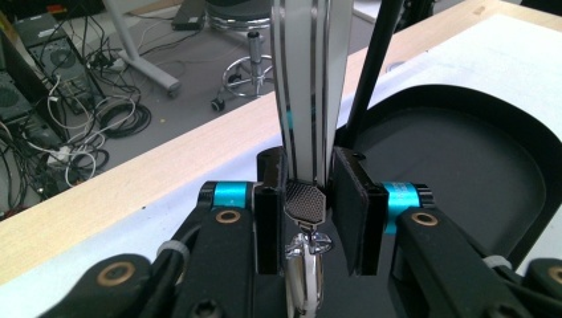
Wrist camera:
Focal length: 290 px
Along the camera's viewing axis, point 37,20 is 121.9 centimetres out.
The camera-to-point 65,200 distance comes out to 27.2 centimetres.
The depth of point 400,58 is 41.5 centimetres.
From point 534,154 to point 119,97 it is 159.5 centimetres.
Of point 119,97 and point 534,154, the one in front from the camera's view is point 534,154.
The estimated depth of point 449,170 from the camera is 25.9 centimetres.
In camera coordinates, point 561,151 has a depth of 24.2 centimetres.
